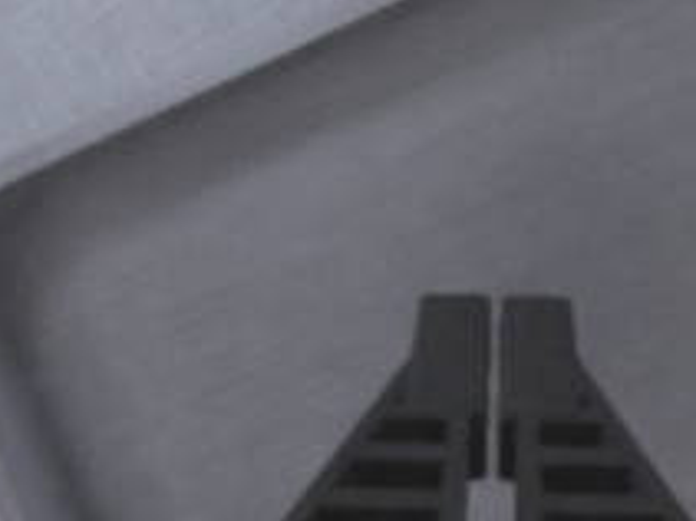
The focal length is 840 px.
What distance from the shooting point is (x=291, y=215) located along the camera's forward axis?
0.251m

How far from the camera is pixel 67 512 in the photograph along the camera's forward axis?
0.896 ft

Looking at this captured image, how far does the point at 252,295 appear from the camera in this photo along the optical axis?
0.257m

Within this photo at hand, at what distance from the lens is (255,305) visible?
0.842ft
